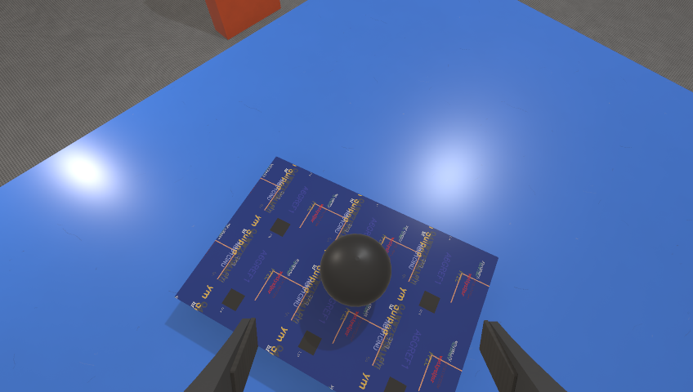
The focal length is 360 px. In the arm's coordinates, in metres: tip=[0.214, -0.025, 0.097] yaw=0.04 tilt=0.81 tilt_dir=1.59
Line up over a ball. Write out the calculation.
Ball: at (355, 269)
Going straight down, the gripper lands at: (356, 353)
Gap right in the image: about -0.003 m
Gap up in the image: about 0.051 m
Image right, in the arm's axes = (cos(yaw), sin(yaw)) = (cos(0.04), sin(0.04)) = (0.999, 0.040)
Image up, in the arm's axes = (-sin(yaw), cos(yaw)) = (-0.040, 0.999)
Move = gap right * image right + gap up * image up = -0.003 * (0.999, 0.040) + 0.051 * (-0.040, 0.999) = (-0.005, 0.051) m
Goal = tip + move = (0.214, -0.025) + (-0.005, 0.051) = (0.209, 0.026) m
Length of the move = sqrt((-0.005)^2 + 0.051^2) = 0.051 m
Lined up already (within 0.02 m)? 0.051 >= 0.02, so no
